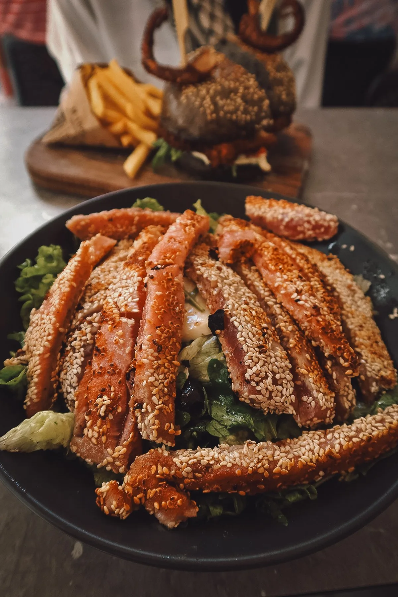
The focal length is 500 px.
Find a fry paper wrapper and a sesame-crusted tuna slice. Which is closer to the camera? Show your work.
Fry paper wrapper: at (78, 117), depth ≈ 45.9 cm
Sesame-crusted tuna slice: at (113, 367), depth ≈ 25.6 cm
Comparison: 25.6 < 45.9
Closer: sesame-crusted tuna slice
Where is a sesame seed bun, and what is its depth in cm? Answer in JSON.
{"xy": [216, 107], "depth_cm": 40.0}
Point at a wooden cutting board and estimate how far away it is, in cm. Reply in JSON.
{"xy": [113, 178], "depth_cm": 44.3}
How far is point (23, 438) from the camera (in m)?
0.24
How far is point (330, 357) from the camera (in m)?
0.28
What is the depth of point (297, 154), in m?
0.48
